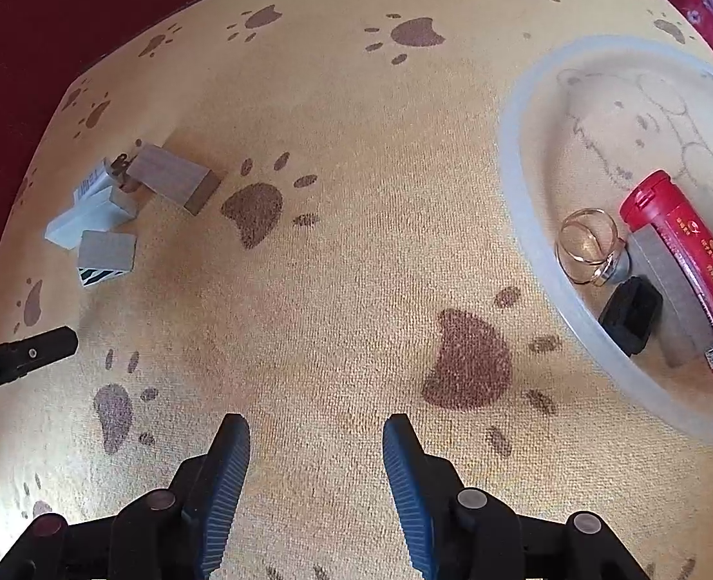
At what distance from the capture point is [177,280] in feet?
0.74

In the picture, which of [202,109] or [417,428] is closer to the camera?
[417,428]

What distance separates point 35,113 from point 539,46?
65.8cm

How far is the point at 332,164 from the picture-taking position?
0.22 m

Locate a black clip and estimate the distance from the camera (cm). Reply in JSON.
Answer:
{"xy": [632, 316], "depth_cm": 12.9}

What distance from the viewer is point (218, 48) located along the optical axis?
31.5 centimetres

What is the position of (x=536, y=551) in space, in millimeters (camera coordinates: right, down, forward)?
(37, 50, 60)

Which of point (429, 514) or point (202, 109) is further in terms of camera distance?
point (202, 109)

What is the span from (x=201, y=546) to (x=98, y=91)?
1.758 feet

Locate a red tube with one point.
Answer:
(693,267)

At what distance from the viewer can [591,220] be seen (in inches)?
6.77

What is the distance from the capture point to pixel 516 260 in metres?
0.18

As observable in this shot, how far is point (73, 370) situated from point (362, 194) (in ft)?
0.77

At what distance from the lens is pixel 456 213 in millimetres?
192

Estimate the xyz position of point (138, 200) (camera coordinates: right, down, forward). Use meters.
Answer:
(-0.165, -0.072, 0.266)

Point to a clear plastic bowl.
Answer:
[529,229]

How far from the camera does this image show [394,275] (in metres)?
0.19

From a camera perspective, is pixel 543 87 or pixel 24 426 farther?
pixel 24 426

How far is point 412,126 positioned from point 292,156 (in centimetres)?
7.5

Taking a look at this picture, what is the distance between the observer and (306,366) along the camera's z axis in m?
0.19
